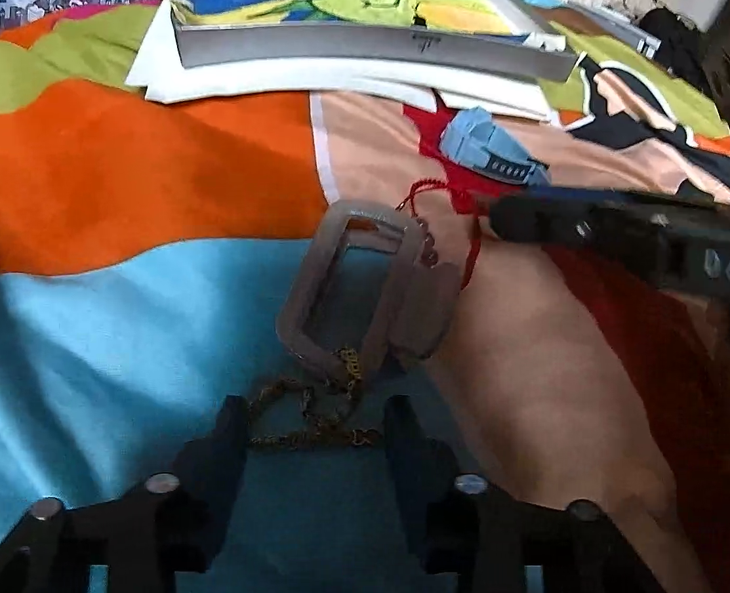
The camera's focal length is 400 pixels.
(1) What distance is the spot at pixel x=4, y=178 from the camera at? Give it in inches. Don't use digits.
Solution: six inches
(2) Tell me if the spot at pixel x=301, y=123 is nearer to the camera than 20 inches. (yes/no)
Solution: yes
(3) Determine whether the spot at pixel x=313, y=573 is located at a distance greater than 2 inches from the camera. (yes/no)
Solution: yes
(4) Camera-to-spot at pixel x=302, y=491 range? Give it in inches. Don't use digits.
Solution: four inches
